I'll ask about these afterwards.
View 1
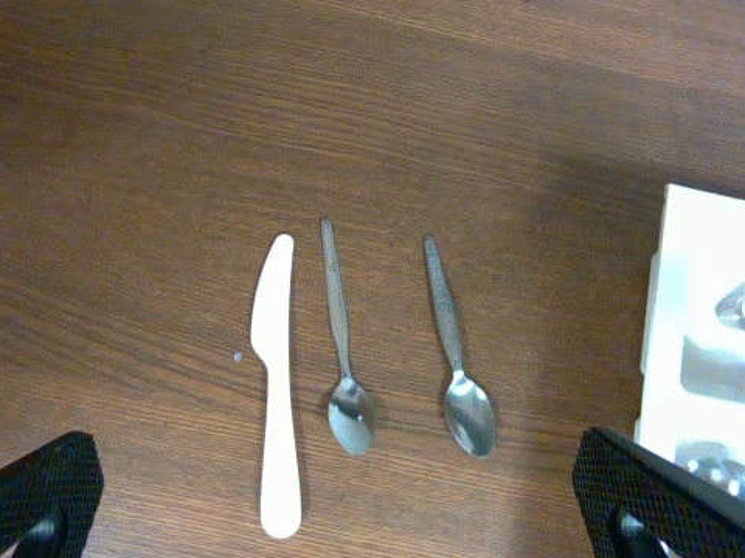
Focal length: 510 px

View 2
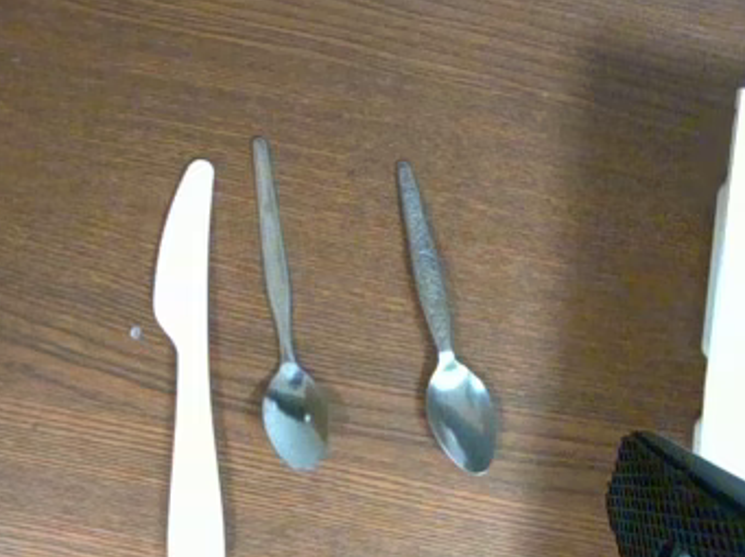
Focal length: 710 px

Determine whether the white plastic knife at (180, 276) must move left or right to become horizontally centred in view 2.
Right
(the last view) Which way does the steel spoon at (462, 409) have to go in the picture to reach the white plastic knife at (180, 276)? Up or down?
Up
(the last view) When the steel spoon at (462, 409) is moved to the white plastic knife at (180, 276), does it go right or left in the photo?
Left
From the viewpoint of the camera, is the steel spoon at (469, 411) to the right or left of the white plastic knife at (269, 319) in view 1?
Right
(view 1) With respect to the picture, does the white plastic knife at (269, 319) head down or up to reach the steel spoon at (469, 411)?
Down
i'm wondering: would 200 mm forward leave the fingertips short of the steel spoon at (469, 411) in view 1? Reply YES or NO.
NO
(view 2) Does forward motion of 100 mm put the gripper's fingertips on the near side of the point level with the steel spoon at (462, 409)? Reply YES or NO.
YES
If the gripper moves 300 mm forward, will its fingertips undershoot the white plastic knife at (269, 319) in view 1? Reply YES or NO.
NO
